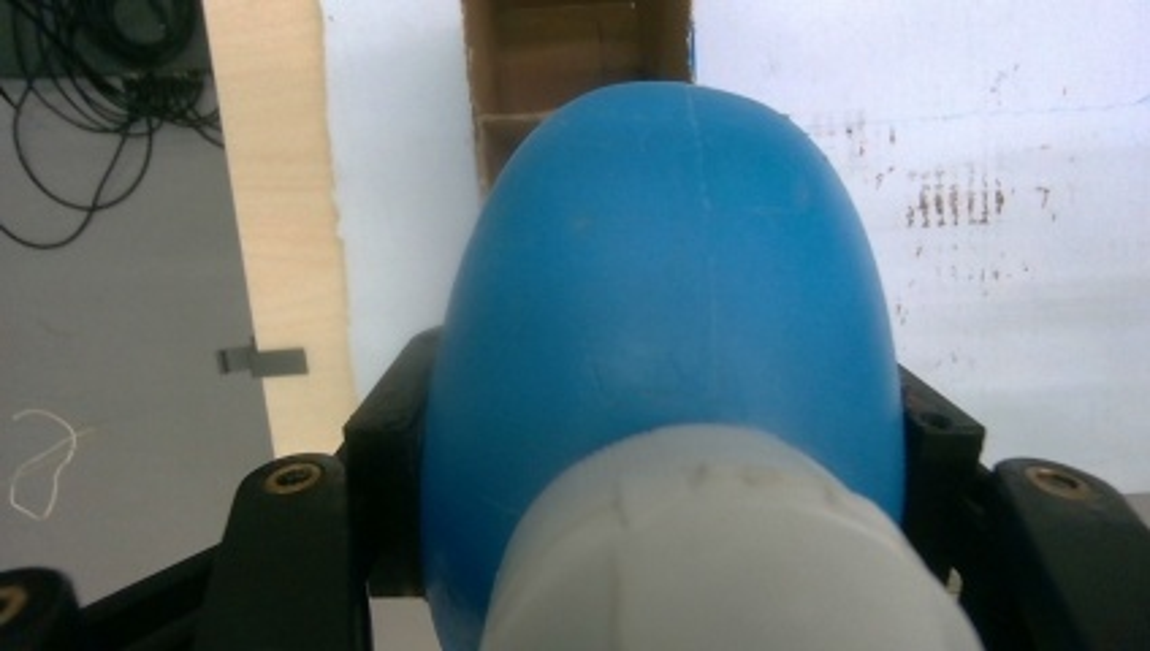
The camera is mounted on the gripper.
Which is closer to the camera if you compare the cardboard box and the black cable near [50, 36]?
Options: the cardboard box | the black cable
the cardboard box
